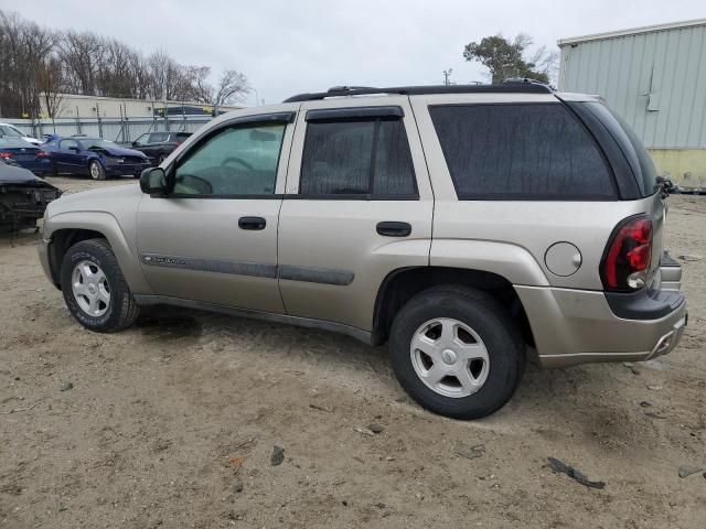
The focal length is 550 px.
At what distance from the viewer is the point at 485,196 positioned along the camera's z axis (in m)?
2.85

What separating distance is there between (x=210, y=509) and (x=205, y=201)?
6.63 feet

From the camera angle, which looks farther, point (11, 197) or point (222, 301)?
point (11, 197)

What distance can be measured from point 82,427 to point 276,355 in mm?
1356

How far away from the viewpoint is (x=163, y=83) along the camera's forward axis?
7306 centimetres

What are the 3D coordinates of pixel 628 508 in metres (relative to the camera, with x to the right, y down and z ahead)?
(1.19, 1.05, 2.38)

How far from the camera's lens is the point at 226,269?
3619 millimetres

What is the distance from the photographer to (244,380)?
11.8 feet

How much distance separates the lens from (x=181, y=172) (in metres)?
3.88

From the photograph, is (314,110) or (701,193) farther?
(701,193)

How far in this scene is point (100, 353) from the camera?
407 cm

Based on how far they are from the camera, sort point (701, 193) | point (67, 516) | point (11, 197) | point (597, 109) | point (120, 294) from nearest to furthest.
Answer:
1. point (67, 516)
2. point (597, 109)
3. point (120, 294)
4. point (11, 197)
5. point (701, 193)

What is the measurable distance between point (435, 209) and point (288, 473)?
1523mm

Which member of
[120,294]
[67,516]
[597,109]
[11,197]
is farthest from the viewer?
[11,197]

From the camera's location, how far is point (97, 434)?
2977 millimetres

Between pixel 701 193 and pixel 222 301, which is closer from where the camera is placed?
pixel 222 301

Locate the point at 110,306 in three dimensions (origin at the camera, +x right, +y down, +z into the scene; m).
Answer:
(-1.89, 0.33, 4.30)

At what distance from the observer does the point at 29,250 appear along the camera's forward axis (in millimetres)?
7832

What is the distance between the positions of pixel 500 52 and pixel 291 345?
44.4m

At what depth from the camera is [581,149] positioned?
269 cm

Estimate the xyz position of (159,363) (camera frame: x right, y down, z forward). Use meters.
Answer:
(-1.37, 0.70, 3.89)

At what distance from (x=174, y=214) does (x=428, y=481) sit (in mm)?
2424

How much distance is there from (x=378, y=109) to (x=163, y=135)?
2026 centimetres
